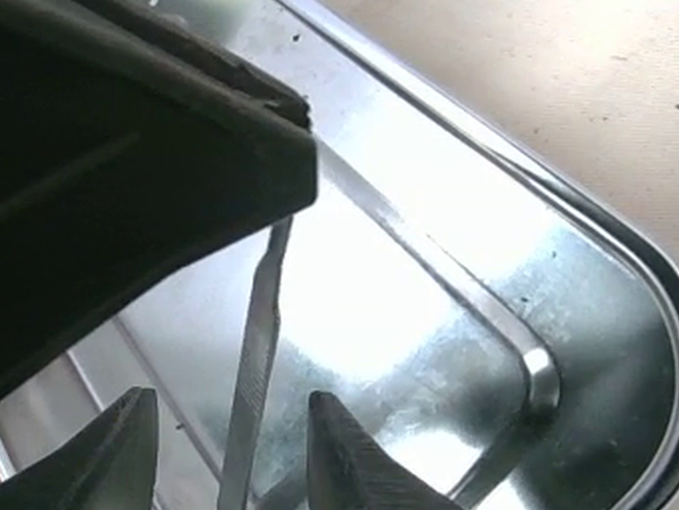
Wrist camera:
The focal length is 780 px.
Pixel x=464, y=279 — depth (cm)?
19 cm
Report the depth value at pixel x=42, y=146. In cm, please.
9 cm
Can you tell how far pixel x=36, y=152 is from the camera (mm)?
87 mm
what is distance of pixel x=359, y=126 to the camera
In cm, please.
21 cm
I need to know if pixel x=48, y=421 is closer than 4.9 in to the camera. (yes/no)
no
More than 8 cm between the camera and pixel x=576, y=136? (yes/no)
yes
